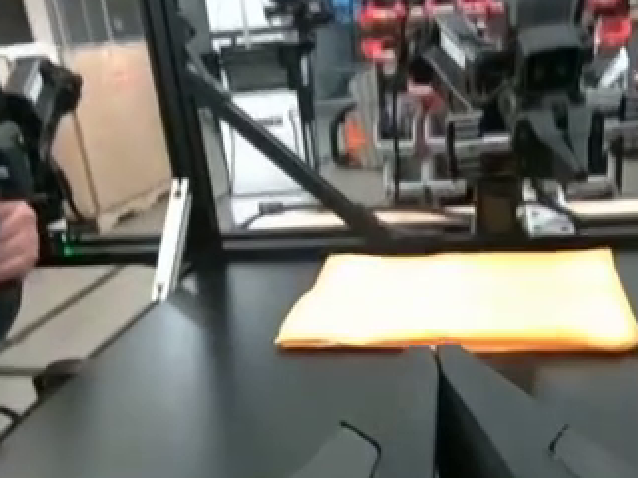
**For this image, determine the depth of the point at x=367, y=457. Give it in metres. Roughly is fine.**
approx. 0.07 m

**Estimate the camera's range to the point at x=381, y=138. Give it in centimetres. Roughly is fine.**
approx. 238 cm

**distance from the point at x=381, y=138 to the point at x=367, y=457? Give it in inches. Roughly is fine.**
approx. 93 in

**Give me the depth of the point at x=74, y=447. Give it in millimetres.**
approx. 460 mm

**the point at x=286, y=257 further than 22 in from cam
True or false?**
true

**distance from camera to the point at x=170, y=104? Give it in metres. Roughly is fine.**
approx. 0.75 m

